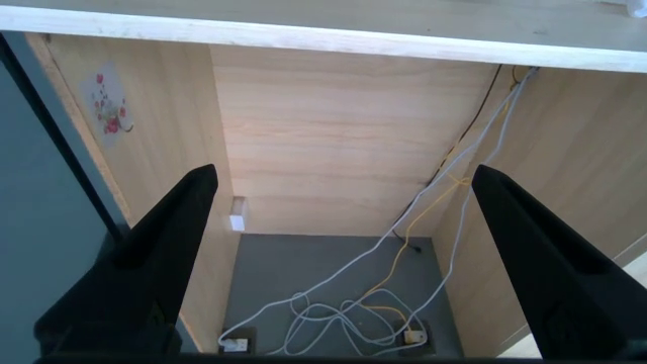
Of the surface at (295,317) and the surface at (502,139), the one in front from the camera's view is the surface at (502,139).
From the camera's viewpoint, the closer of the surface at (296,327) and the surface at (393,238) is the surface at (296,327).
Along the camera's viewing axis, the surface at (336,23) is 25 cm out.
The camera is separated from the surface at (470,267) by 104 cm.
